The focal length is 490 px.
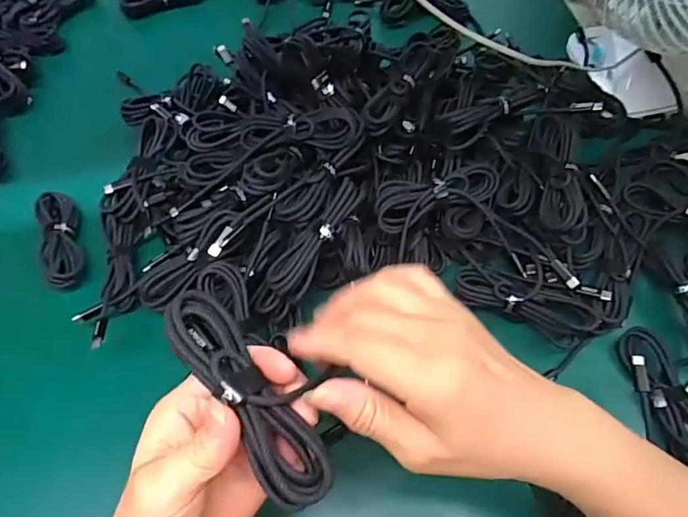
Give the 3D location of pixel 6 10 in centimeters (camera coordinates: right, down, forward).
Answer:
(-43.7, -32.0, 65.5)

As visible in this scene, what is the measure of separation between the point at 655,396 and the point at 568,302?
0.295ft

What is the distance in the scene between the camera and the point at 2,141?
0.58 metres

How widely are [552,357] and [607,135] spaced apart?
252 millimetres

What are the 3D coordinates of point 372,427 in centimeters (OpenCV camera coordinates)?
(1.3, 7.5, 22.0)

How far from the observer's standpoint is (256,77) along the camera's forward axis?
1.659ft

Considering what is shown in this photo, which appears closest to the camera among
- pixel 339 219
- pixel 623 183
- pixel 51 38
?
pixel 339 219

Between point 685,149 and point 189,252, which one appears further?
point 685,149

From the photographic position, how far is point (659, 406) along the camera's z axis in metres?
0.36

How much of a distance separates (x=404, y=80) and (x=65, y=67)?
1.464 feet

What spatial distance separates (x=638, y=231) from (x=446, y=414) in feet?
1.02

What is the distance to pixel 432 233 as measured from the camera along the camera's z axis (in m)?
0.43

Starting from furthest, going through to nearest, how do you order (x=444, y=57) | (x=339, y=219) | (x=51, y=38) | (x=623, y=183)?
(x=51, y=38)
(x=444, y=57)
(x=623, y=183)
(x=339, y=219)

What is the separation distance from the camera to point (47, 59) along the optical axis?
0.63 metres

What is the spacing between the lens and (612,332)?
1.286 ft

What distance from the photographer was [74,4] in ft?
2.23

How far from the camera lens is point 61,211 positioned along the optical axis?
491 mm

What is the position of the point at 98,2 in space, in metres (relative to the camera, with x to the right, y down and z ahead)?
(-0.333, -0.348, 0.685)

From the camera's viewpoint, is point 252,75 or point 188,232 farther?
point 252,75

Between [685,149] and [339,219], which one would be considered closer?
[339,219]

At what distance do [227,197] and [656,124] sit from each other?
42.7 cm

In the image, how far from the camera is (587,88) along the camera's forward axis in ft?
1.65

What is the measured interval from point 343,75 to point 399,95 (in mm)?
57
